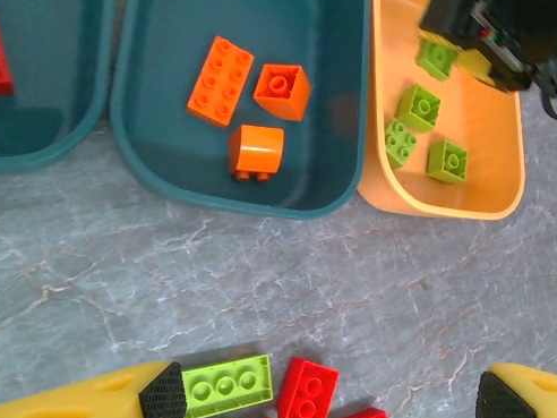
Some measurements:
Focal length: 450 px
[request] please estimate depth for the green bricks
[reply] About 420 mm.
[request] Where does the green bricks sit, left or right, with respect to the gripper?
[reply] Right for the green bricks.
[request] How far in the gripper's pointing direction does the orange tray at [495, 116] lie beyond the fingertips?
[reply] 364 mm more.
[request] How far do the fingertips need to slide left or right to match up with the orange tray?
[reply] 158 mm to the right or so.
